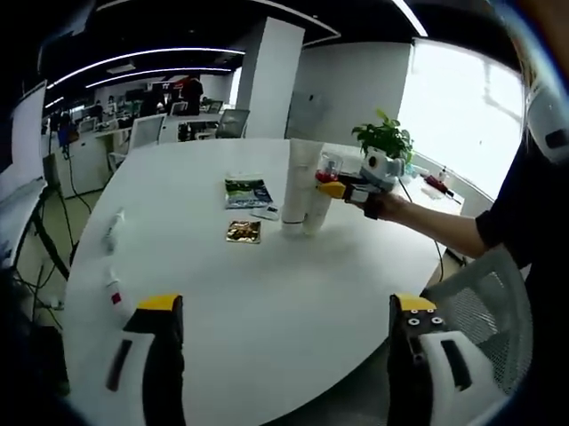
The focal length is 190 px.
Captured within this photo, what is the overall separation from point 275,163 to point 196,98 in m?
3.86

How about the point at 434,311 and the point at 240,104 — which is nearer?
the point at 434,311

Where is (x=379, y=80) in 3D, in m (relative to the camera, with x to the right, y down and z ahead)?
(1.338, -1.950, 1.996)

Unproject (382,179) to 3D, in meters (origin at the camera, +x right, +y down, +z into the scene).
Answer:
(0.185, -0.065, 0.329)

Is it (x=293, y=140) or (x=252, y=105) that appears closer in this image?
(x=293, y=140)

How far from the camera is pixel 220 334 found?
185 millimetres

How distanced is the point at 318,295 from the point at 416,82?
9.256ft

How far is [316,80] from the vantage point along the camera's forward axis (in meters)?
2.88

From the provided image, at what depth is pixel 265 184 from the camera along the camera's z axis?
21.83 inches

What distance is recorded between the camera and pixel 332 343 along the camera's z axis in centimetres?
19.5

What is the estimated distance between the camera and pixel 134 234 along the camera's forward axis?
11.10 inches

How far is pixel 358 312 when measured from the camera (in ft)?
0.79

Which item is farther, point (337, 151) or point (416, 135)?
point (416, 135)

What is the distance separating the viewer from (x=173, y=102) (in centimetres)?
288.0

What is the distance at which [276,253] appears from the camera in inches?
12.78

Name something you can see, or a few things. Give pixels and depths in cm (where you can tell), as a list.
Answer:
- potted plant (384, 137): 89.3 cm
- white bottle (318, 202): 34.1 cm
- green sachet (244, 193): 48.1 cm
- gold sachet (243, 232): 35.6 cm
- mesh chair (480, 294)
- white table (267, 294): 25.1 cm

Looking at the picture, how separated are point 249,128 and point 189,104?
1808 millimetres

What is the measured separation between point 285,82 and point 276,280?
123.11 inches
